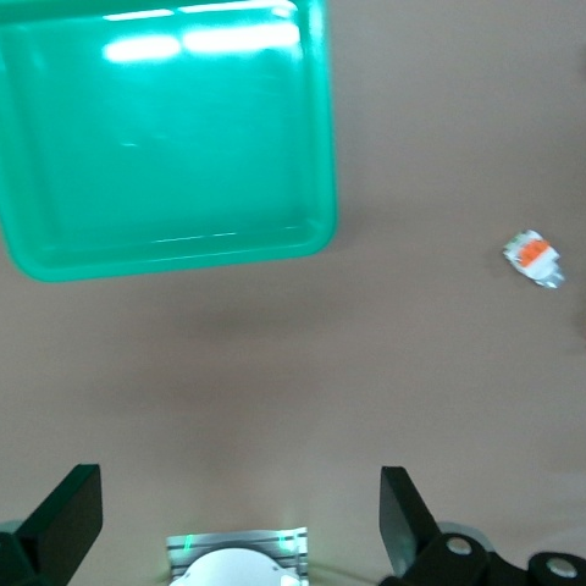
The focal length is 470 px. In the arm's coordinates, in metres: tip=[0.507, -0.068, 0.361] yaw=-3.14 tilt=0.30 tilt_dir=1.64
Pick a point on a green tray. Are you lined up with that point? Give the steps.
Green tray: pixel (153, 134)
Where the gripper would land: (253, 227)
Gap right in the image ≈ -0.097 m
Gap up in the image ≈ 0.096 m
Image right, in the arm's axes = (cos(yaw), sin(yaw)) = (cos(-3.14), sin(-3.14)) = (-1.000, -0.002)
Image up, in the arm's axes = (-sin(yaw), cos(yaw)) = (0.002, -1.000)
Move = gap right · image right + gap up · image up = -0.097 · (-1.000, -0.002) + 0.096 · (0.002, -1.000) = (0.097, -0.096) m
New position = tip + move = (0.507, -0.068) + (0.097, -0.096) = (0.604, -0.164) m
Distance to move = √(0.097² + (-0.096)²) = 0.136 m
Lined up (within 0.02 m)? 0.136 ≥ 0.02, so no
